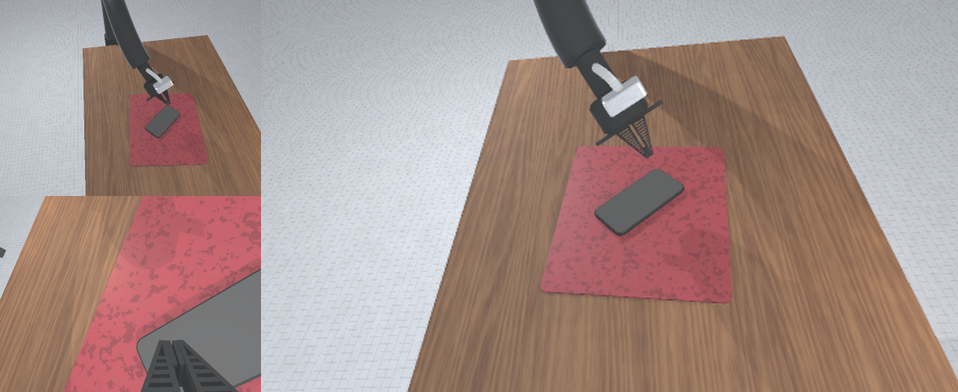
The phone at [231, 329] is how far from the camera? ~154 mm
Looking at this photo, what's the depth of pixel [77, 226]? ~310 mm
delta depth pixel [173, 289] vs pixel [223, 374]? ~51 mm
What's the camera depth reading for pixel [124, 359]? ~196 mm
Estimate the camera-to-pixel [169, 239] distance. ~220 mm
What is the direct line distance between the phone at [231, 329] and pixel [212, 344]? ~21 mm
